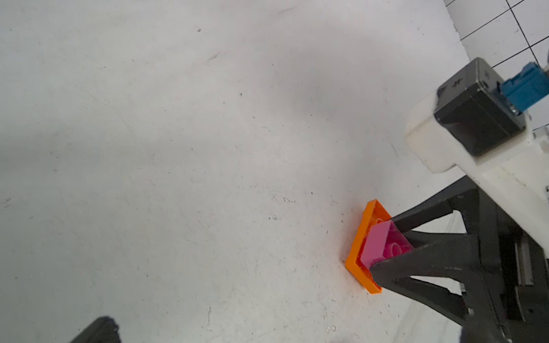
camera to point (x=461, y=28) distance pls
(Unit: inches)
The depth is 27 inches.

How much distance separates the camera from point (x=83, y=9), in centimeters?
I'd estimate 19 centimeters.

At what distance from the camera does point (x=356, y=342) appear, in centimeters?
Close to 24 centimeters.

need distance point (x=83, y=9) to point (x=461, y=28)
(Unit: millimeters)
roughly 717 millimeters

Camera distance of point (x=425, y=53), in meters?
0.51 meters or so.

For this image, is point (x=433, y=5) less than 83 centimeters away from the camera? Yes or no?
yes

